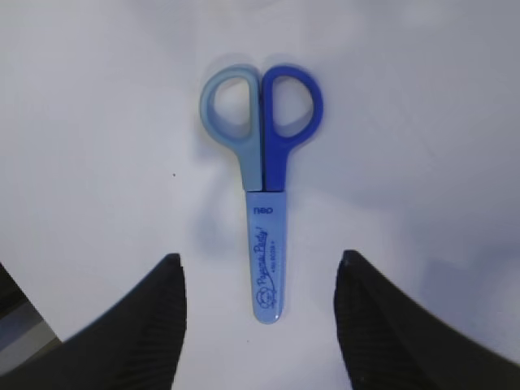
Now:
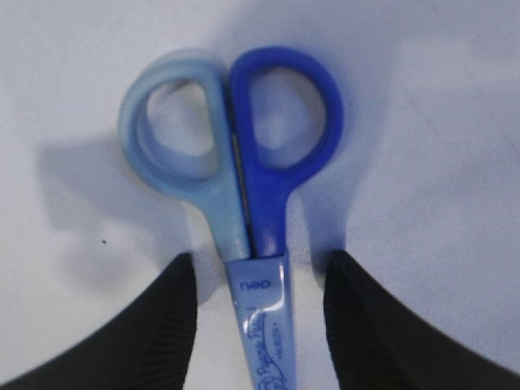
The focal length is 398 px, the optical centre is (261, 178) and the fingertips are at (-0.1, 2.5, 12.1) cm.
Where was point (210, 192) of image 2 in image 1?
[243, 144]
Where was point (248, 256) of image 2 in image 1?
[260, 189]
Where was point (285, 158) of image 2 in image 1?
[289, 131]
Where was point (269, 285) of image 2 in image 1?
[271, 212]
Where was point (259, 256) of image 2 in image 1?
[267, 190]
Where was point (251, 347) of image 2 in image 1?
[255, 259]
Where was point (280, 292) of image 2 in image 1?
[278, 218]
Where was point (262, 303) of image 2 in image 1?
[265, 224]
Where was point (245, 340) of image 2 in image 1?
[252, 253]
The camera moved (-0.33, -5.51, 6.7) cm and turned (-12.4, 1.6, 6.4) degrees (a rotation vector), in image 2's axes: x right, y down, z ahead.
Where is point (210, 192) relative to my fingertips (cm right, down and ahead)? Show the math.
In image 1: (243, 144)
Lens distortion: small
Without the rotation = (243, 144) rotated by (12.4, -1.6, -6.4) degrees = (222, 57)
Shift in y = 57 - 192 = -135 px
Pixels from centre = 57 - 178 = -121 px
Depth = (focal length · move down - pixels from centre · move ahead) / shift = (398 · (-5.51) - (-121) · 6.7) / (-135) = (-2192.98 - (-810.7)) / (-135) = -1382.28 / (-135) = 10.2 cm
Right of the camera = (x - centre x) · depth / focal length = (210 - 261) · 10.2 / 398 = -1.3 cm
Down from the camera = (y - centre y) · depth / focal length = (192 - 178) · 10.2 / 398 = 0.4 cm
Offset = (right, down, depth) - fingertips = (-1.3, 0.4, 10.2) - (-0.1, 2.5, 12.1) = (-1.2, -2.1, -1.9) cm
Between the fingers? no
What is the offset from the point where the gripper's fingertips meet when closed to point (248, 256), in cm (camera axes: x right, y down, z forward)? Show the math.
In image 1: (260, 189)
Lens distortion: small
Without the rotation = (260, 189) rotated by (12.4, -1.6, -6.4) degrees = (245, 103)
Shift in y = 103 - 256 = -153 px
Pixels from centre = 103 - 178 = -75 px
Depth = (focal length · move down - pixels from centre · move ahead) / shift = (398 · (-5.51) - (-75) · 6.7) / (-153) = (-2192.98 - (-502.5)) / (-153) = -1690.48 / (-153) = 11.0 cm
Right of the camera = (x - centre x) · depth / focal length = (248 - 261) · 11.0 / 398 = -0.4 cm
Down from the camera = (y - centre y) · depth / focal length = (256 - 178) · 11.0 / 398 = 2.2 cm
Offset = (right, down, depth) - fingertips = (-0.4, 2.2, 11.0) - (-0.1, 2.5, 12.1) = (-0.3, -0.3, -1.1) cm
Between the fingers? yes
